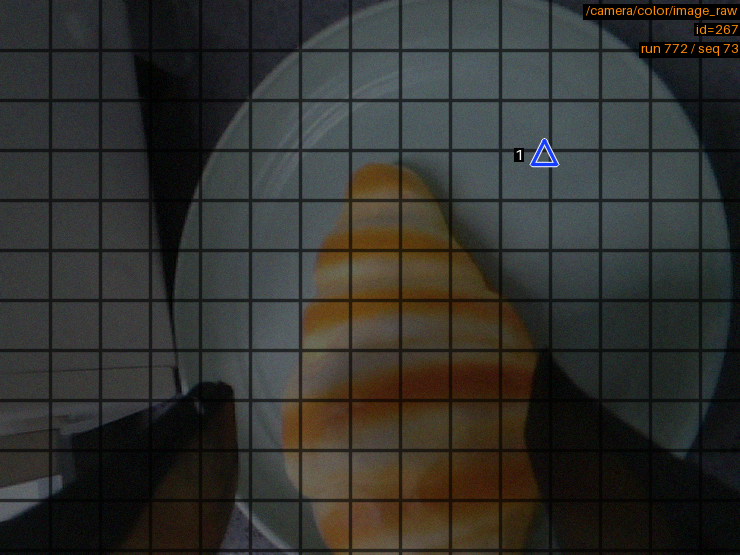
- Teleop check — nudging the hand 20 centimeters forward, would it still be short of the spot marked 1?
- No
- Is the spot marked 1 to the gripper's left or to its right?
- Horizontally, the spot marked 1 is offset from the gripper to the right.
